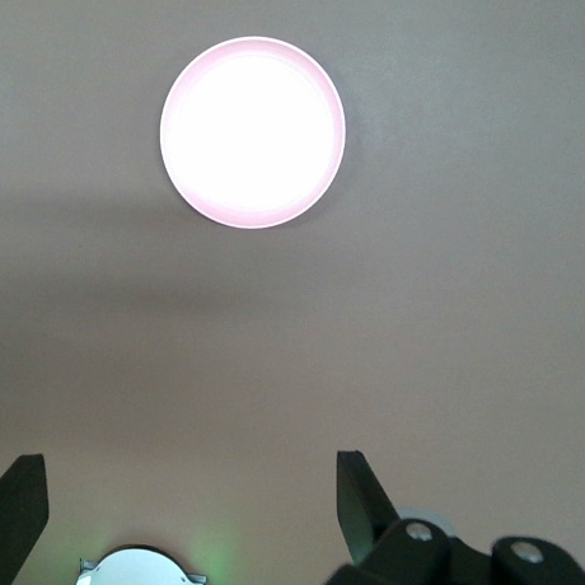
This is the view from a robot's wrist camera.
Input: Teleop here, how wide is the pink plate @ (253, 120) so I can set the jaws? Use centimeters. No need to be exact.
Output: Maybe 20 centimeters.
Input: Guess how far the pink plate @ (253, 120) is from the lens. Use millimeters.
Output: Maybe 533 millimeters.
